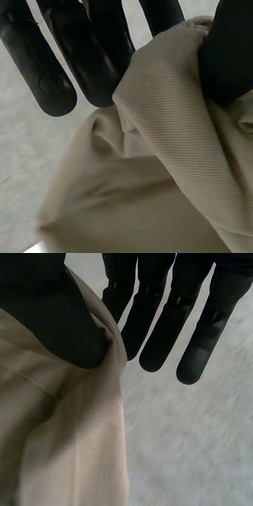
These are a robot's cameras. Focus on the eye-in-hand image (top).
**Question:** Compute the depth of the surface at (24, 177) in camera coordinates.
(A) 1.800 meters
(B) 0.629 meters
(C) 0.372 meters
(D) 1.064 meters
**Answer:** (B)

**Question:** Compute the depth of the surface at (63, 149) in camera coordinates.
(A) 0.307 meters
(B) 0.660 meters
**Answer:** (B)

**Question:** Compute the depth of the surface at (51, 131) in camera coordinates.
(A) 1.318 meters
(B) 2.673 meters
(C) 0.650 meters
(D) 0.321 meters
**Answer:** (C)

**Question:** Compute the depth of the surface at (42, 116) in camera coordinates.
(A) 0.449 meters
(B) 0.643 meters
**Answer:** (B)

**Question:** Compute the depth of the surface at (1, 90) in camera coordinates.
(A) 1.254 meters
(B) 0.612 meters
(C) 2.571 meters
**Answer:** (B)

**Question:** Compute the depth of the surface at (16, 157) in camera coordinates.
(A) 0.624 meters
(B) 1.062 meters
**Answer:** (A)

